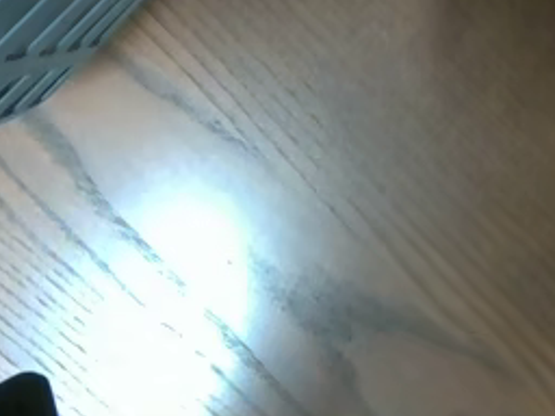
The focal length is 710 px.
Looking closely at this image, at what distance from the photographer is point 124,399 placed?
338 mm

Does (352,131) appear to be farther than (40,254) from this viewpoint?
No

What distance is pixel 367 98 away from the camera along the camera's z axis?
298 mm

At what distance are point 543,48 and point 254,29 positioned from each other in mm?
123

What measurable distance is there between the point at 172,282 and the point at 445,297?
0.398 feet

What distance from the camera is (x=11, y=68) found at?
0.719 feet

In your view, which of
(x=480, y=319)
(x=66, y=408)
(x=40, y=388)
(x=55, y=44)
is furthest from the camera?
(x=66, y=408)

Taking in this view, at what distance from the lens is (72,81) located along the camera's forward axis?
31.0cm

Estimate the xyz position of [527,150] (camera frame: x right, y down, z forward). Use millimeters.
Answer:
(109, -25, 295)

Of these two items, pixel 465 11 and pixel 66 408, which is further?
pixel 66 408

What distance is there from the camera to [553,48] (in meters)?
0.284

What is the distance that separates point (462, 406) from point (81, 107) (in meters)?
0.215

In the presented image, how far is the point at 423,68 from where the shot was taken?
293 mm

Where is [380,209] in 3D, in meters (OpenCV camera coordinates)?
(0.046, 0.000, 0.307)

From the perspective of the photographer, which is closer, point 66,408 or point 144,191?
point 144,191

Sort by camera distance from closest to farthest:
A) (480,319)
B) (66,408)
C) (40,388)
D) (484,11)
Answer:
(40,388) < (484,11) < (480,319) < (66,408)

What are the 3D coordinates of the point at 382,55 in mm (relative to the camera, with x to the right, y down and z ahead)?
(45, -65, 293)

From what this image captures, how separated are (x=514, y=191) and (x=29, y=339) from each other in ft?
0.738

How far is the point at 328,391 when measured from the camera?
327 millimetres

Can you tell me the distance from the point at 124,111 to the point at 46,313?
0.097 m

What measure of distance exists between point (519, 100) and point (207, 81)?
13.4 centimetres

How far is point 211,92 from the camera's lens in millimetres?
305

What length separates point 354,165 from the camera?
0.304m
